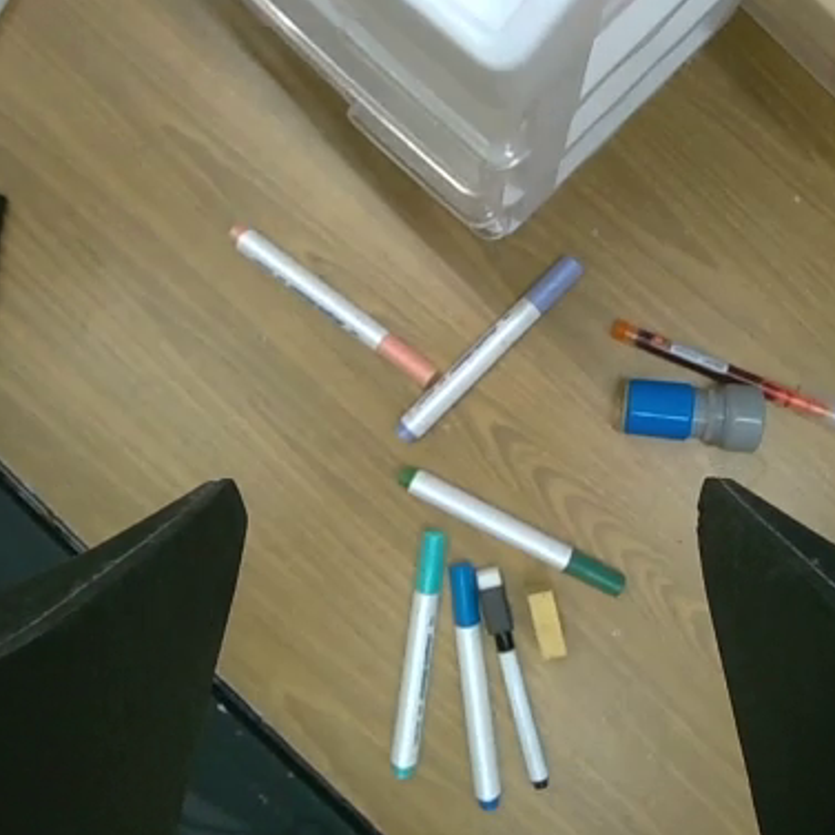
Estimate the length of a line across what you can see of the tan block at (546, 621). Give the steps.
True span ≈ 3.2 cm
Endpoints: (539, 593), (555, 658)
Span in pixels = sqrt((555 - 539)^2 + (658 - 593)^2) = 67 px
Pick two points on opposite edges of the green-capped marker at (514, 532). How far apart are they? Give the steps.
True span ≈ 12.5 cm
Endpoints: (399, 473), (624, 588)
Span in pixels = sqrt((624 - 399)^2 + (588 - 473)^2) = 253 px
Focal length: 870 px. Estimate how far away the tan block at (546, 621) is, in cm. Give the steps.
Depth = focal length * true span / span in pixels = 870 * 3.2 / 67 = 41.6 cm
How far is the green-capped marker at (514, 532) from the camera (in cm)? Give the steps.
Depth = focal length * true span / span in pixels = 870 * 12.5 / 253 = 43.0 cm
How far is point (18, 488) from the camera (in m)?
0.439
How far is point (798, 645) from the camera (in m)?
0.101
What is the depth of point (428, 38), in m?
0.219
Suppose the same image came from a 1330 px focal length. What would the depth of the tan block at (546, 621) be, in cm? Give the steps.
Depth = focal length * true span / span in pixels = 1330 * 3.2 / 67 = 63.5 cm
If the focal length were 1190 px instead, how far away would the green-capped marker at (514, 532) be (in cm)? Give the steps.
Depth = focal length * true span / span in pixels = 1190 * 12.5 / 253 = 58.8 cm
